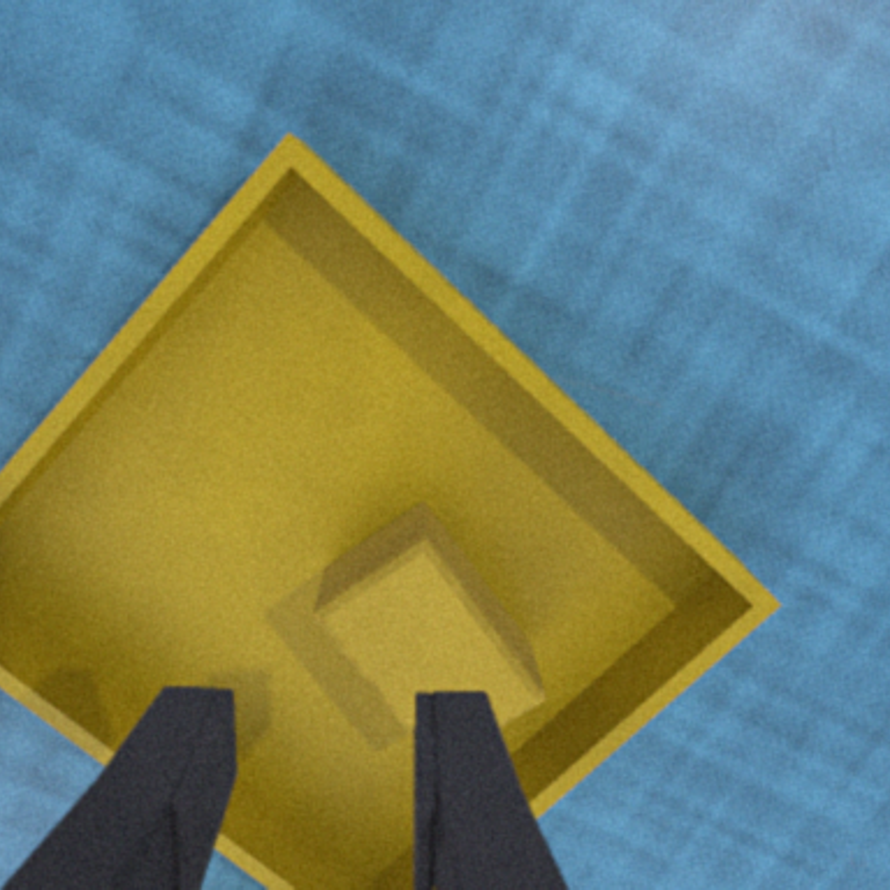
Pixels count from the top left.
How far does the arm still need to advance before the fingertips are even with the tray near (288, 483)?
6.6cm
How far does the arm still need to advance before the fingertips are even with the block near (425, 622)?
4.2cm
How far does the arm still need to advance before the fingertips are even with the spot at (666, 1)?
6.8cm
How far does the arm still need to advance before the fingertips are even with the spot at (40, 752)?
6.9cm
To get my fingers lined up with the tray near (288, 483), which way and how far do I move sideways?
left by 1.3cm
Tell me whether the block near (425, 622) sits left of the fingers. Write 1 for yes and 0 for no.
0
